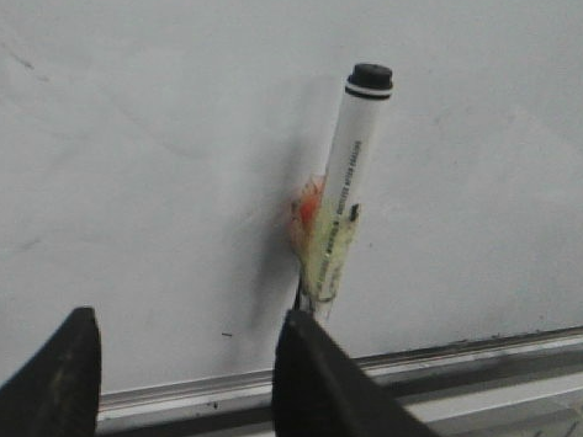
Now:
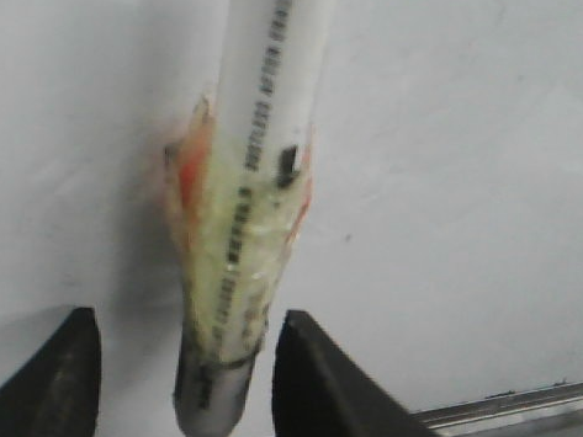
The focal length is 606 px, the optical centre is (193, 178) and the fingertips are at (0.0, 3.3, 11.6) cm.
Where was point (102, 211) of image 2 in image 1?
[259, 231]
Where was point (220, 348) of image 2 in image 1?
[319, 292]
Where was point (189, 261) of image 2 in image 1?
[305, 253]
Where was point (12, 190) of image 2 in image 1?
[226, 224]
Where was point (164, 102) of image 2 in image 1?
[292, 182]
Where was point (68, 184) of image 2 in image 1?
[247, 220]
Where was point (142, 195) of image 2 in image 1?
[278, 224]
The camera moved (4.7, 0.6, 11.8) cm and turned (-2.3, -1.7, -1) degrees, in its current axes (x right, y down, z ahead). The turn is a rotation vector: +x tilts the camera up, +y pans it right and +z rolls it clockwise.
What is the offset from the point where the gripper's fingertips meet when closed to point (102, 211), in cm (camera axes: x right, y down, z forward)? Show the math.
In image 1: (259, 231)
Lens distortion: small
With the camera's turn undone = (259, 231) rotated by (2.3, 1.7, 1) degrees = (276, 208)
Shift in x = 276 - 102 = 174 px
Pixels from centre = 276 - 193 = 83 px
Depth = (focal length × move right - pixels from centre × move ahead) / shift = (606 × 4.7 - 83 × 11.8) / 174 = (2848.2 - 979.4) / 174 = 1868.8 / 174 = 10.7 cm
Right of the camera = (x - centre x) × depth / focal length = (102 - 193) × 10.7 / 606 = -1.6 cm
Down from the camera = (y - centre y) × depth / focal length = (211 - 178) × 10.7 / 606 = 0.6 cm
Offset = (right, down, depth) - fingertips = (-1.6, 0.6, 10.7) - (0.0, 3.3, 11.6) = (-1.6, -2.7, -0.9) cm
Is that point where the fingertips would close? no
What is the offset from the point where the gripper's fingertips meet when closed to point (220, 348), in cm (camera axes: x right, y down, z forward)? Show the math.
In image 1: (319, 292)
Lens distortion: small
With the camera's turn undone = (319, 292) rotated by (2.3, 1.7, 1) degrees = (335, 270)
Shift in x = 335 - 220 = 115 px
Pixels from centre = 335 - 193 = 142 px
Depth = (focal length × move right - pixels from centre × move ahead) / shift = (606 × 4.7 - 142 × 11.8) / 115 = (2848.2 - 1675.6) / 115 = 1172.6 / 115 = 10.2 cm
Right of the camera = (x - centre x) × depth / focal length = (220 - 193) × 10.2 / 606 = 0.5 cm
Down from the camera = (y - centre y) × depth / focal length = (348 - 178) × 10.2 / 606 = 2.9 cm
Offset = (right, down, depth) - fingertips = (0.5, 2.9, 10.2) - (0.0, 3.3, 11.6) = (0.5, -0.4, -1.4) cm
Is that point where the fingertips would close? yes
